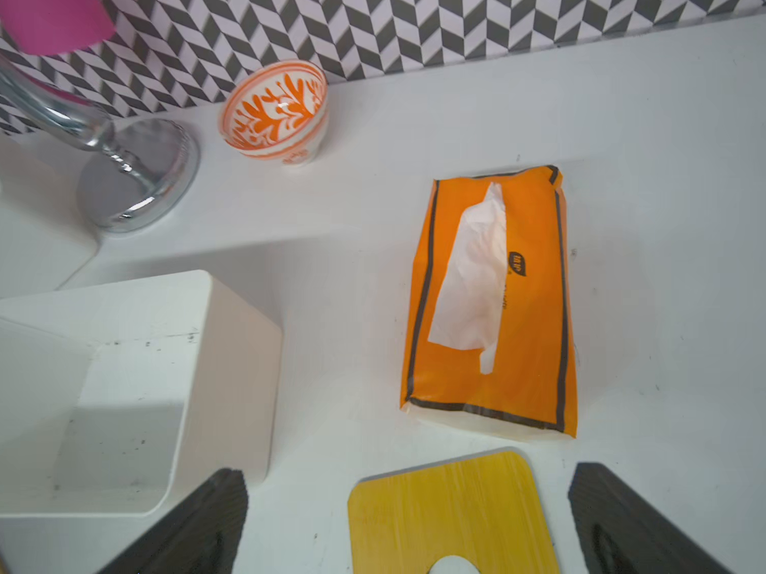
* **the open white tissue box @ (x=233, y=365) side-to-side offset (cm; positive means right):** -10.1
